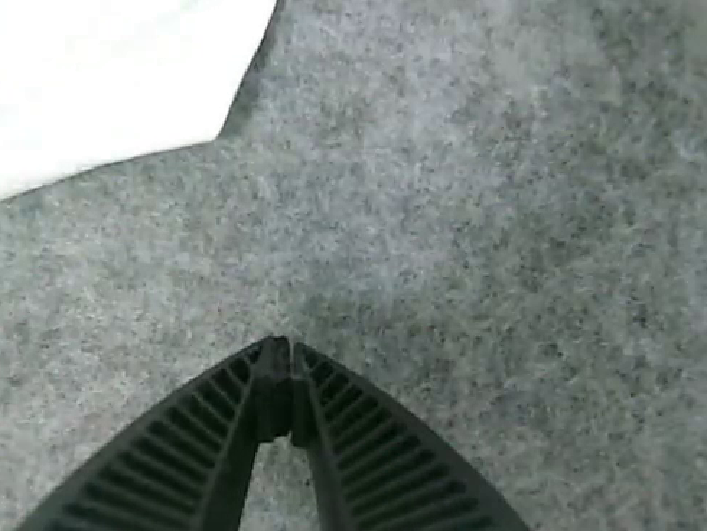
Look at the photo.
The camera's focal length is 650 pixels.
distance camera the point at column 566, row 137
Its depth is about 0.144 m.
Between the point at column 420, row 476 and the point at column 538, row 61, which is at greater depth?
That's the point at column 538, row 61.
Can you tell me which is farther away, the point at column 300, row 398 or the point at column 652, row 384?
The point at column 652, row 384 is farther.
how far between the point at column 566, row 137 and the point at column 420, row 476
Estimated: 0.085 m.
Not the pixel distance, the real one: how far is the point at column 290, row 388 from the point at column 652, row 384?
Roughly 0.077 m.
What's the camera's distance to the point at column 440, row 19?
0.145 m, roughly.
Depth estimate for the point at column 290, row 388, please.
It's 0.122 m away.
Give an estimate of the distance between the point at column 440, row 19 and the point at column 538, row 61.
Looks like 0.023 m.
